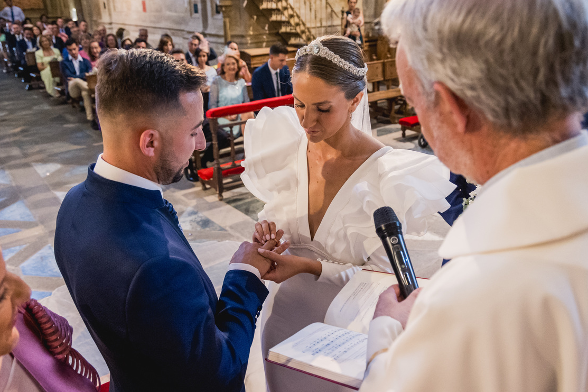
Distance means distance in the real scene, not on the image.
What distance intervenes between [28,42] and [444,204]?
14.3 meters

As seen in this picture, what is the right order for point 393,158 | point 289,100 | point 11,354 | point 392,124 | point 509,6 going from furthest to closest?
point 392,124, point 289,100, point 393,158, point 11,354, point 509,6

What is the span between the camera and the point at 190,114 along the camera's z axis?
4.30 feet

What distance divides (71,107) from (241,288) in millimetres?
10232

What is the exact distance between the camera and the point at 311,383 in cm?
170

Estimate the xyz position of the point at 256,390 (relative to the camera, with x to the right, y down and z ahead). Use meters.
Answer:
(-0.18, 0.94, 2.15)

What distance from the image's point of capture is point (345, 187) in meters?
1.92

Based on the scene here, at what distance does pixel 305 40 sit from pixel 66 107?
5.80 metres

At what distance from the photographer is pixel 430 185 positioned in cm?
184

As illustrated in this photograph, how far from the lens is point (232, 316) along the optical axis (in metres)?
1.32

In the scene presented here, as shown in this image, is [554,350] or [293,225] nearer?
[554,350]

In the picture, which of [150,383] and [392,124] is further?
[392,124]

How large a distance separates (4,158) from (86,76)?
6.98 feet

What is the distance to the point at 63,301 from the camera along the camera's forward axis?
11.2ft

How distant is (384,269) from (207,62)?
7.32 m

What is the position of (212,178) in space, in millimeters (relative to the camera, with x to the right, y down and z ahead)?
(-986, -210, 5362)

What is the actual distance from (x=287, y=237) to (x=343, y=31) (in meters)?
9.83

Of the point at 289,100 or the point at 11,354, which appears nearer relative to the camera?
the point at 11,354

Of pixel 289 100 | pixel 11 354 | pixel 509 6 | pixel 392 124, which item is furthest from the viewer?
pixel 392 124

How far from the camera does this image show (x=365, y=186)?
1.87 m

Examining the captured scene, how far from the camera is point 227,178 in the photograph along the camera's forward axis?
19.5 feet

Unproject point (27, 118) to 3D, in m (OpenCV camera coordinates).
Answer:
(-5.58, -1.63, 9.13)

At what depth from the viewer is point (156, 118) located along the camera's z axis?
1.24 metres
